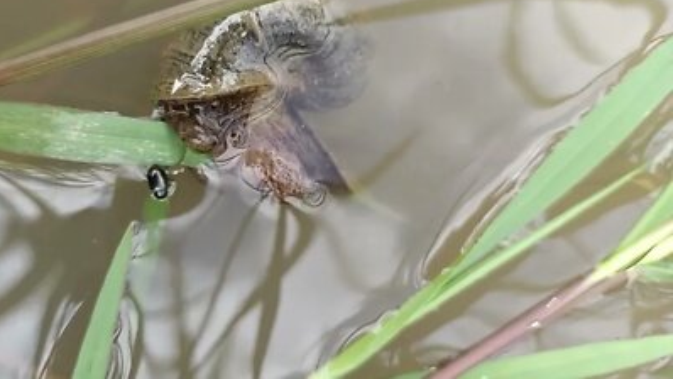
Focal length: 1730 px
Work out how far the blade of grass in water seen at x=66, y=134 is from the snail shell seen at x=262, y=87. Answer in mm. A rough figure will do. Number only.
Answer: 44
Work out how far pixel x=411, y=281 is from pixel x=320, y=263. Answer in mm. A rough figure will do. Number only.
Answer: 19
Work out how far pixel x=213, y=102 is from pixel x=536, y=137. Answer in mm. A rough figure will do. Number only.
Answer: 68
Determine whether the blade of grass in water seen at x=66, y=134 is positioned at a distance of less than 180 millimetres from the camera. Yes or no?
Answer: No.
